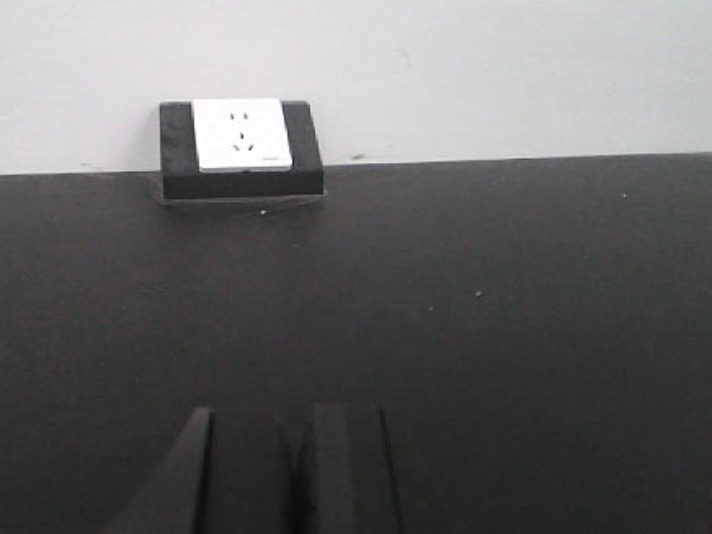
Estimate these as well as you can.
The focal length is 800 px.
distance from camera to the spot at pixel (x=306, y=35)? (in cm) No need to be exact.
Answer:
78 cm
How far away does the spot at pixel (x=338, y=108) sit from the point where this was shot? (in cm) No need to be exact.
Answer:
82 cm
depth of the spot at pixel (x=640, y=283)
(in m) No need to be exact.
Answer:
0.62 m
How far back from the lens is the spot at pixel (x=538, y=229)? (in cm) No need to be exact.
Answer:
71 cm
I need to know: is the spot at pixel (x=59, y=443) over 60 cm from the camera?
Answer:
no
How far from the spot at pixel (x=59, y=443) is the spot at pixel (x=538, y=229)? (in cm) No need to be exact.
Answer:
45 cm
